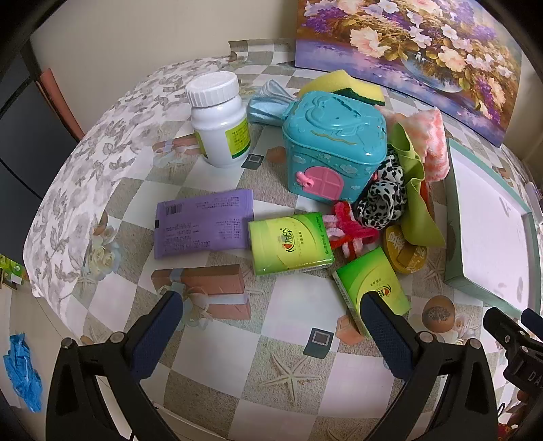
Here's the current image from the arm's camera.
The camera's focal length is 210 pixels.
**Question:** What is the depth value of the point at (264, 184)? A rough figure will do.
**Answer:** The distance from the camera to the point at (264, 184) is 20 centimetres.

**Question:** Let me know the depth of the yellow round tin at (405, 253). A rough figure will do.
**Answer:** The range from the camera to the yellow round tin at (405, 253) is 15 centimetres.

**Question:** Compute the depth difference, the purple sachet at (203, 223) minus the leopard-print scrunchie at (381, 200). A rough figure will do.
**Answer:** The additional distance from the camera to the purple sachet at (203, 223), beyond the leopard-print scrunchie at (381, 200), is 3 centimetres.

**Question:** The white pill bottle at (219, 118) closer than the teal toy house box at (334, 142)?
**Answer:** no

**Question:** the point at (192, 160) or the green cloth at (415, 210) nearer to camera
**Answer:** Checking the point at (192, 160) against the green cloth at (415, 210), the one with less depth is the green cloth at (415, 210).

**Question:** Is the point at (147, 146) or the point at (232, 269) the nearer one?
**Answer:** Of the two, the point at (147, 146) and the point at (232, 269), the one nearest the camera is the point at (232, 269).

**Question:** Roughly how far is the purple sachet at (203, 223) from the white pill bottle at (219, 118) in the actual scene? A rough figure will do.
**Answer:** A string stretched from the purple sachet at (203, 223) to the white pill bottle at (219, 118) would measure 10 centimetres.

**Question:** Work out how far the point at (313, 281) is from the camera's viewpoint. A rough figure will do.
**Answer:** The depth at the point at (313, 281) is 15 centimetres.

